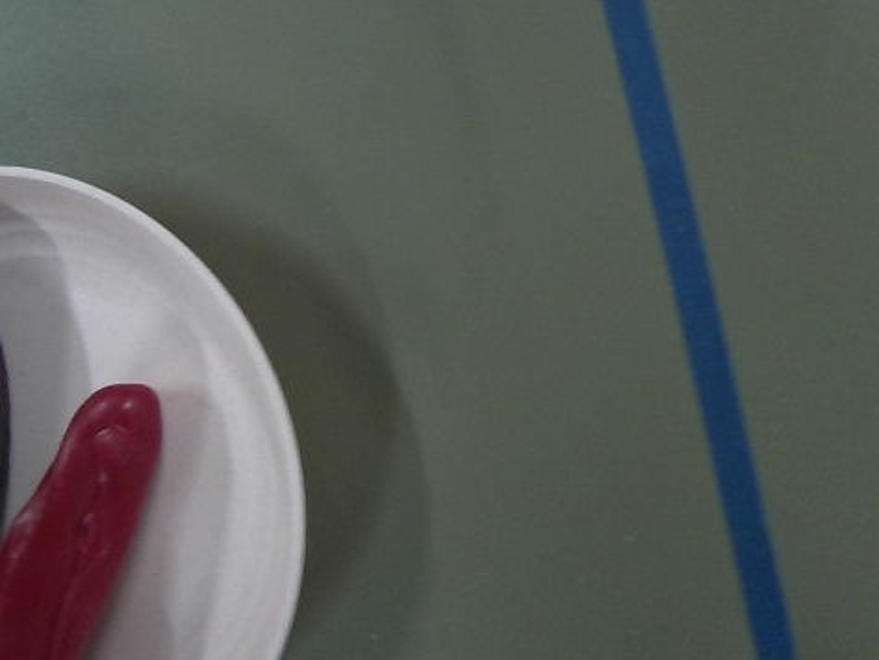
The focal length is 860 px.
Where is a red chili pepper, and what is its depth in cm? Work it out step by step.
Pixel: (30, 610)
Endpoints: (5, 537), (114, 579)
Size in the image = sqrt((114 - 5)**2 + (579 - 537)**2) = 117 px
True size ~ 3.4 cm
Distance from the camera = focal length * true size / size in the image = 860 * 3.4 / 117 = 25.0 cm
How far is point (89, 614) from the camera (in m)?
0.259
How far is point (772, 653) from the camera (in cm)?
23.1
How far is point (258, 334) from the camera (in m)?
0.265
